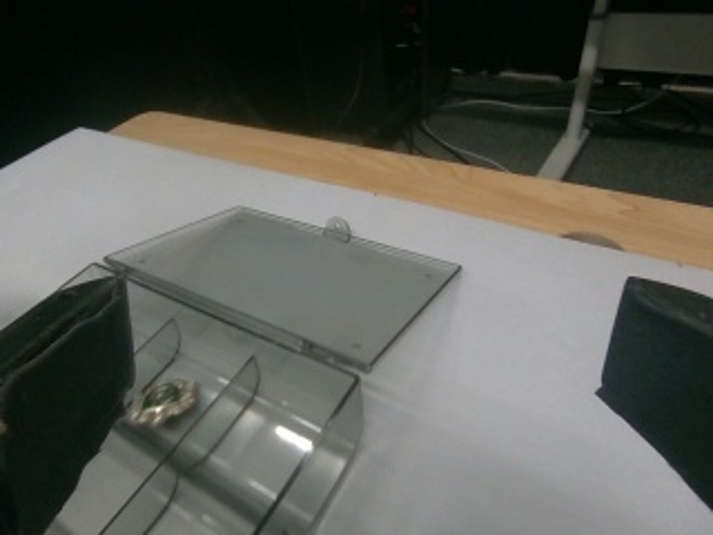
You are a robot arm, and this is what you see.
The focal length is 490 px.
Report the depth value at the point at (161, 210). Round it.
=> 16 inches, roughly.
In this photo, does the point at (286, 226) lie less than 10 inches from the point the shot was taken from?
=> no
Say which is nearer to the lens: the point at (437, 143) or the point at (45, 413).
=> The point at (45, 413) is the nearer one.
